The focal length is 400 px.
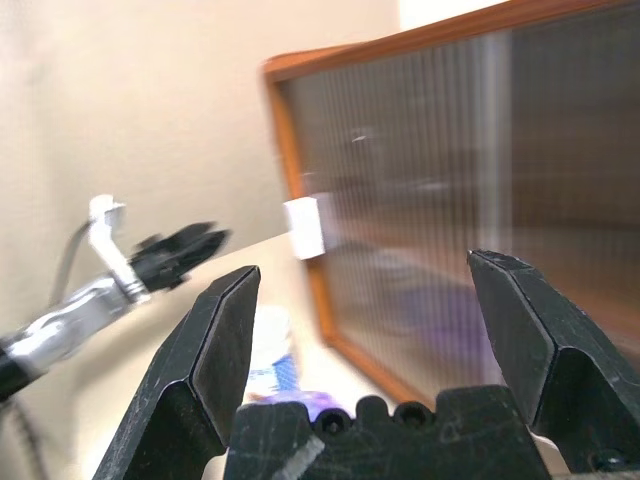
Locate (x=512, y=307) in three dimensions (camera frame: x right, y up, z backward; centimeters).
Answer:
(4.2, -1.4, -8.2)

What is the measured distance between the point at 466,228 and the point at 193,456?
205 millimetres

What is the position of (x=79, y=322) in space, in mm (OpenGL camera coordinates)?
(-235, -82, -385)

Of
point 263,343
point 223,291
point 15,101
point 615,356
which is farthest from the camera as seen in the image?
point 15,101

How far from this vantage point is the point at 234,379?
84 millimetres

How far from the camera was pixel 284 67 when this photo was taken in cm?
34.0

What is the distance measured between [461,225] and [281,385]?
0.756ft

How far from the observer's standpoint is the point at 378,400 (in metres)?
0.064

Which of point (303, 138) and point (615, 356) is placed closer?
point (615, 356)

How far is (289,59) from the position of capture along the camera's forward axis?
34.8cm

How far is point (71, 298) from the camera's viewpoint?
1.289 ft

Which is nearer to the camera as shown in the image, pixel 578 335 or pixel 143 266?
pixel 578 335

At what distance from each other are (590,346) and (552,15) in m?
0.162

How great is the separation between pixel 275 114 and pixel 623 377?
34.9cm

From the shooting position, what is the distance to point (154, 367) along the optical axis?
0.229ft

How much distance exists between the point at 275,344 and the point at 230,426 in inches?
11.27

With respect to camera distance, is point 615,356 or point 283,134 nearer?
point 615,356

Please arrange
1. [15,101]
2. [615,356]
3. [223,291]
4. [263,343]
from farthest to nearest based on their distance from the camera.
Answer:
[15,101]
[263,343]
[223,291]
[615,356]

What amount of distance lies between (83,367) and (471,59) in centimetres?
49.9

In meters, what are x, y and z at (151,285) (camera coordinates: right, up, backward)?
(-0.177, -0.049, -0.422)

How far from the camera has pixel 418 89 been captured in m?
0.234

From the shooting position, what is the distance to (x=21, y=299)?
73.7 cm

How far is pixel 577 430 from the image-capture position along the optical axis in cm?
6.7
